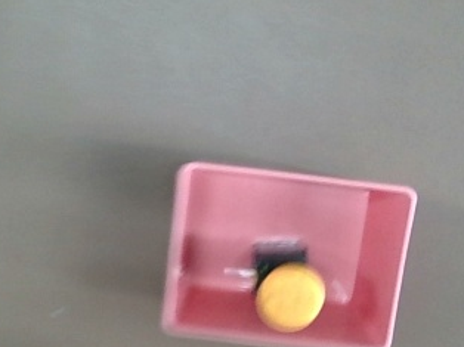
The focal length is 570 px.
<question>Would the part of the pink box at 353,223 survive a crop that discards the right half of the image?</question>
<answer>no</answer>
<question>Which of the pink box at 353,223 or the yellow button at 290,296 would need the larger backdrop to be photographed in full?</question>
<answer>the pink box</answer>
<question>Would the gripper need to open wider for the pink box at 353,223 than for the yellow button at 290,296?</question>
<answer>yes</answer>
